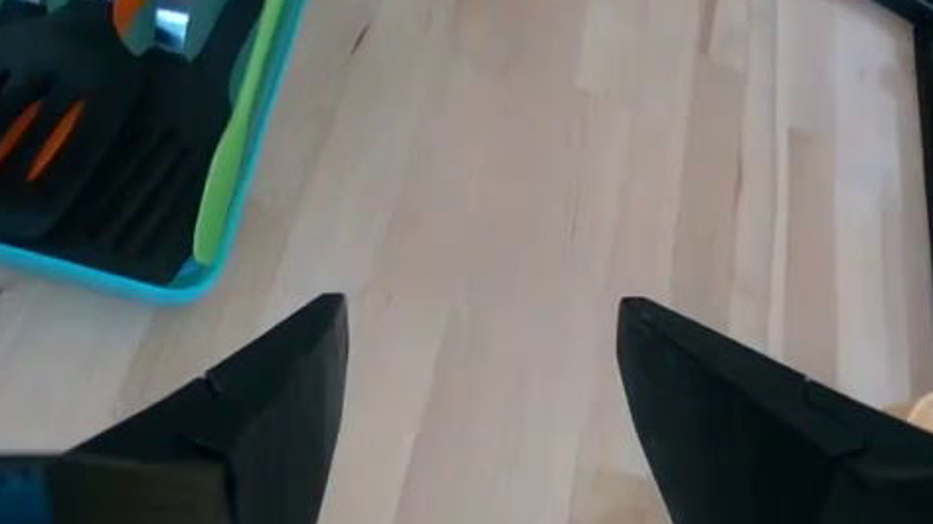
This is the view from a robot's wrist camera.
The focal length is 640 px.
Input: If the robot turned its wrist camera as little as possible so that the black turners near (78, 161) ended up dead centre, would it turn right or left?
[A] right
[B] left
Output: B
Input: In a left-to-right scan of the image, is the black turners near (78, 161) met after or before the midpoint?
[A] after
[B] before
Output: B
